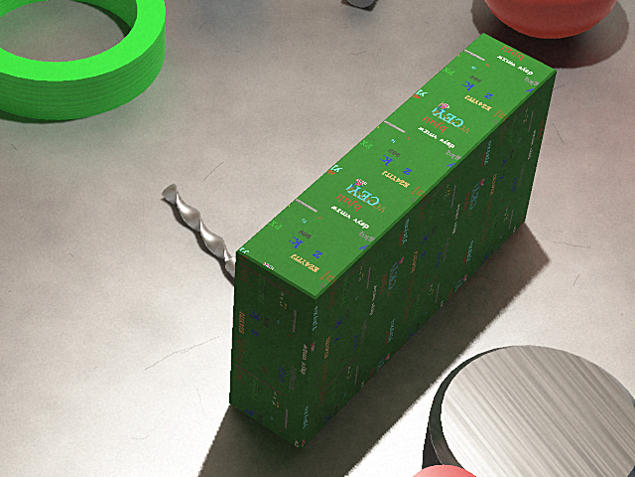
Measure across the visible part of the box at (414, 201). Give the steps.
Actual size: about 18.8 cm
Endpoints: (229, 391), (547, 66)
Size in the image = sqrt((547 - 229)^2 + (391 - 66)^2) = 455 px
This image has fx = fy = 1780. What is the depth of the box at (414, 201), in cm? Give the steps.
Distance = focal length * actual size / size in the image = 1780 * 18.8 / 455 = 73.5 cm
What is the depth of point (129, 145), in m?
0.82
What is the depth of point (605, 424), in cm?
68.0
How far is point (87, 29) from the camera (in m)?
0.88
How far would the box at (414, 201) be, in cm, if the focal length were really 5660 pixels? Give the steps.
Distance = focal length * actual size / size in the image = 5660 * 18.8 / 455 = 233.9 cm
